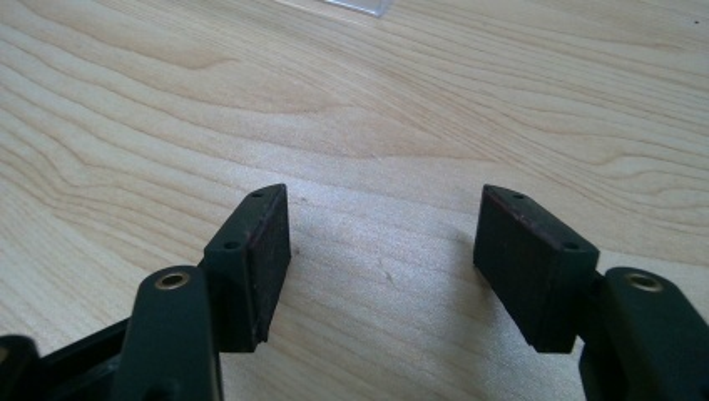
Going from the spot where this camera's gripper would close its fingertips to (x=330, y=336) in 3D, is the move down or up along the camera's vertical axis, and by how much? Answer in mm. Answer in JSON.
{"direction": "down", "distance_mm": 30}

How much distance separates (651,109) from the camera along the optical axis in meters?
0.137

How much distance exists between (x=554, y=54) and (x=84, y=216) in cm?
18.7

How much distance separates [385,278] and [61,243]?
100 mm

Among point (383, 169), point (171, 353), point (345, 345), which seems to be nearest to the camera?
point (171, 353)

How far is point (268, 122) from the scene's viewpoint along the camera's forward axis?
13.4cm

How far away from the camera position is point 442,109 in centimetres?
13.7

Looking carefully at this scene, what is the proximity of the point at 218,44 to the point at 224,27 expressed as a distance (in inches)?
0.43

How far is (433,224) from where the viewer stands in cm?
11.4

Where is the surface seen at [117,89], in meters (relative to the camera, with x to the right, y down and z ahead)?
(-0.093, -0.044, 0.142)

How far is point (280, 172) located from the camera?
0.124 metres

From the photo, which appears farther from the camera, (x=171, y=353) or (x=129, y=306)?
(x=129, y=306)

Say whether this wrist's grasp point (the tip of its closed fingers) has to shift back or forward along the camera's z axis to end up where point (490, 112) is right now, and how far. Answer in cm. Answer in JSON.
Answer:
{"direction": "forward", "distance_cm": 2.4}

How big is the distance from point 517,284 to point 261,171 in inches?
3.37

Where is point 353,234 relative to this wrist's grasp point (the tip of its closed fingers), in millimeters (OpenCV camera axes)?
(-9, 4, 0)

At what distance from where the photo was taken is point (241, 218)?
7.7cm

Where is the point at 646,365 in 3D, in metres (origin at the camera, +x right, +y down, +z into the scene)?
(0.039, 0.022, 0.048)

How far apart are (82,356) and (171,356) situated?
0.024 meters

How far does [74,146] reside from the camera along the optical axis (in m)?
0.129

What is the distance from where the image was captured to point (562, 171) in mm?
124

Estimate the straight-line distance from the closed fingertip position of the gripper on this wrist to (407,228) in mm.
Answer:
8

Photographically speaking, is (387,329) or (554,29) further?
(554,29)

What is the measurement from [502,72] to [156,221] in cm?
14.0

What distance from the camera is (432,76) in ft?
0.478

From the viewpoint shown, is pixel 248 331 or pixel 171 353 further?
pixel 248 331

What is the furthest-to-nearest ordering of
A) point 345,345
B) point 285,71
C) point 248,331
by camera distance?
point 285,71
point 345,345
point 248,331

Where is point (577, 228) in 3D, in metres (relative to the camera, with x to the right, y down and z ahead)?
(0.070, 0.009, 0.114)
